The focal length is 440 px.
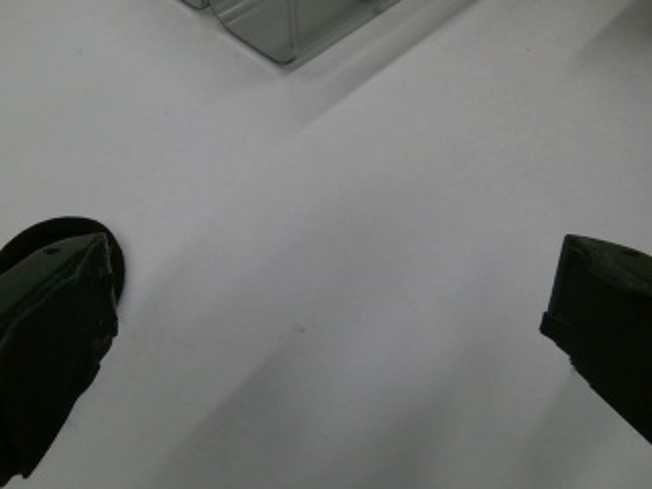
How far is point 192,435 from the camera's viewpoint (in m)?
0.121

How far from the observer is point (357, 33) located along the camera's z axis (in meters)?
0.207

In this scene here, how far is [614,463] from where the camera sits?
12.0cm

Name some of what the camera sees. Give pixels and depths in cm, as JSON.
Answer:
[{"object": "box", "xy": [296, 27], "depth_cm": 17.0}]

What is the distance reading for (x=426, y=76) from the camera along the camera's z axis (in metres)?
0.193

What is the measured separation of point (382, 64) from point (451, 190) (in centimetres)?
7.2

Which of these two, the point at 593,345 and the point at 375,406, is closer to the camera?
the point at 593,345

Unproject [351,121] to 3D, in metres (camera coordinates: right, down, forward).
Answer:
(0.010, -0.050, 0.179)

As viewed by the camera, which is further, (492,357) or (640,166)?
(640,166)

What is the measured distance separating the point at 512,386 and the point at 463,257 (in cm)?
4.2

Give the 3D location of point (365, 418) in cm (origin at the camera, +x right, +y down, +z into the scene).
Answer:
(1.1, 4.9, 12.4)

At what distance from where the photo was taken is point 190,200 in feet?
0.523

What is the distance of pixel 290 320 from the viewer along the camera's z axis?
0.452ft

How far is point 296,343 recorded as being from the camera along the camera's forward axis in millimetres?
134

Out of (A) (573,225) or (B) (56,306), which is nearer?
(B) (56,306)

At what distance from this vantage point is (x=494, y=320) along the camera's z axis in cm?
13.8

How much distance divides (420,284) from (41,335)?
10.8 cm

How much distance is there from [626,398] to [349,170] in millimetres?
114
